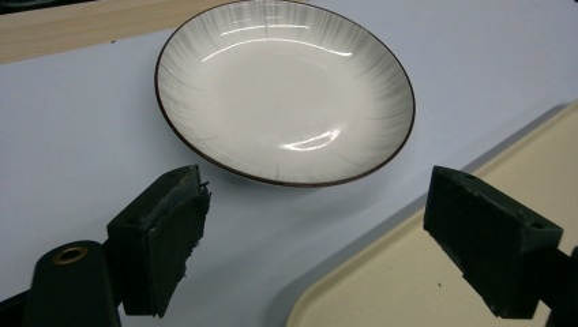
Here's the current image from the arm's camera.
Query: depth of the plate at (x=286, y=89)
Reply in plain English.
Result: 25.0 cm.
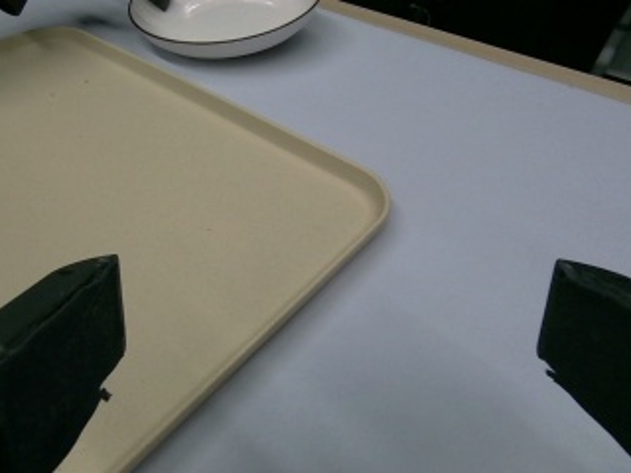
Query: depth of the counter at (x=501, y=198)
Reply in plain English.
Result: 27.6 cm.
